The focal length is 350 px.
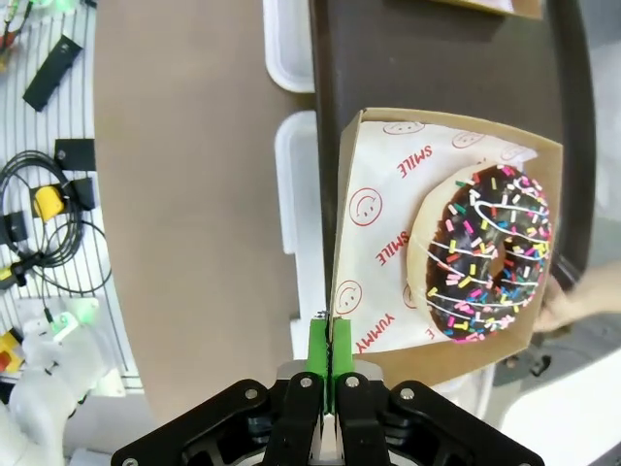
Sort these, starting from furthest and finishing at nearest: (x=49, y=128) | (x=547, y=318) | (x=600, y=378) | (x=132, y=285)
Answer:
(x=600, y=378)
(x=49, y=128)
(x=132, y=285)
(x=547, y=318)

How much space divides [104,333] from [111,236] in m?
0.296

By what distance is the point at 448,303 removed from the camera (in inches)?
6.12

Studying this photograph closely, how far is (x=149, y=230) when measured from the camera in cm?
45.4

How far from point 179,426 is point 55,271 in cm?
69.2

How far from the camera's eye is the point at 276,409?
0.095 meters

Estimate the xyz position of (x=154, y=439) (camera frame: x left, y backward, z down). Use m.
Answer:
(0.040, -0.073, 0.050)

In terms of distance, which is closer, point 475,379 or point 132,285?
point 475,379

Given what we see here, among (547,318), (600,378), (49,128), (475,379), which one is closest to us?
(547,318)

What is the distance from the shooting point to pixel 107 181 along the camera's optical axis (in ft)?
1.408

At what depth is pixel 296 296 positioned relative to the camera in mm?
503

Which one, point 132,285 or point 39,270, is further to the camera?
point 39,270

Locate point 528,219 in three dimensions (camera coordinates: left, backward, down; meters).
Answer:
(-0.106, -0.149, -0.010)

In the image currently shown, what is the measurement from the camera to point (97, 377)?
0.588m

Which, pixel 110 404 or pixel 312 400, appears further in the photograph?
pixel 110 404

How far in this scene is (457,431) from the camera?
0.248 feet

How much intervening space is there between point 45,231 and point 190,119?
41.2 cm

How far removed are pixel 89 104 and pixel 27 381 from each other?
49.7 centimetres

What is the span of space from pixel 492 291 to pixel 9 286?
2.667 ft

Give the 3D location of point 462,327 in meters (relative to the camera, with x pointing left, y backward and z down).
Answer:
(-0.074, -0.159, 0.043)

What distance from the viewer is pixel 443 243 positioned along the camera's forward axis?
152 millimetres

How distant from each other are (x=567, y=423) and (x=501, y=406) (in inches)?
14.50

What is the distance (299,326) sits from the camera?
0.492m
